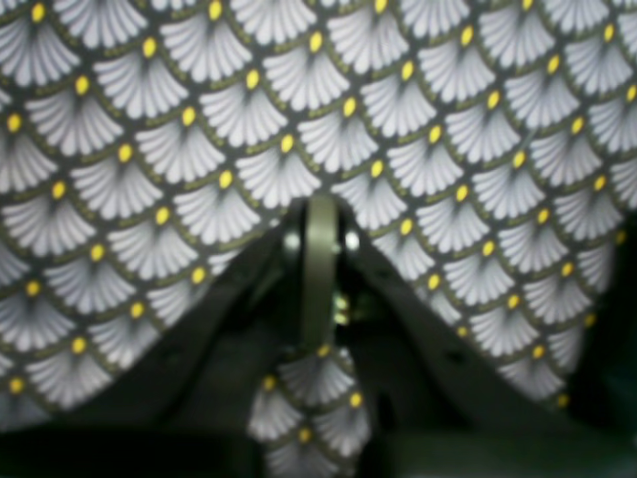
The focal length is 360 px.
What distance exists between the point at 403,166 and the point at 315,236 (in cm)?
6.7

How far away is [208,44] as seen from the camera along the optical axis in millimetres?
133

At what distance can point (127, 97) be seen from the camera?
132 mm

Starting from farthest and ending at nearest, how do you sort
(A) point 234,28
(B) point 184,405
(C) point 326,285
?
(A) point 234,28, (C) point 326,285, (B) point 184,405

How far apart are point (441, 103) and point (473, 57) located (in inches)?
0.87

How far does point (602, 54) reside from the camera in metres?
0.152

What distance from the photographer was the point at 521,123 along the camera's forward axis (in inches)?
5.99

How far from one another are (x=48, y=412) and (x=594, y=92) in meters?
0.263

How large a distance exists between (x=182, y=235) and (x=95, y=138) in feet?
0.155

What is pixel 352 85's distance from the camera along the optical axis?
0.463 ft

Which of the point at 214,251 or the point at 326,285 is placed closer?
the point at 326,285

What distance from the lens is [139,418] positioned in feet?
0.163

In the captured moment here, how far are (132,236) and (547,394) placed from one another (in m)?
0.197

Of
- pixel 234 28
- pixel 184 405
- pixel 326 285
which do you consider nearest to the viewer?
pixel 184 405

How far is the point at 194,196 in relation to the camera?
140 millimetres

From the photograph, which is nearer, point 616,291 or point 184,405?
point 184,405

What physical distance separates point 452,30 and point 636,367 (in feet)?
0.534

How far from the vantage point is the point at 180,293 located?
14.4 centimetres

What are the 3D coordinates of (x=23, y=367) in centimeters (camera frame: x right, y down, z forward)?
(-11.8, 5.1, 14.0)

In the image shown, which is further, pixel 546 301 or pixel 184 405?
pixel 546 301

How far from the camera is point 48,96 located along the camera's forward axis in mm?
129

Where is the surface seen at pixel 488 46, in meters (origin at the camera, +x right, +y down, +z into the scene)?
(0.068, -0.077, 0.146)

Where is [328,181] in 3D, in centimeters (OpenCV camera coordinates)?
(0.4, -2.3, 14.5)
